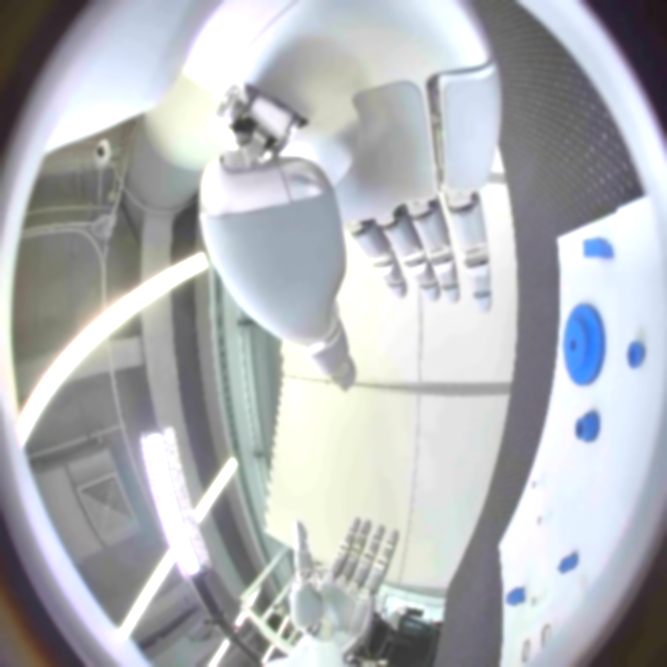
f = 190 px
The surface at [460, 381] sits 641 mm from the camera.
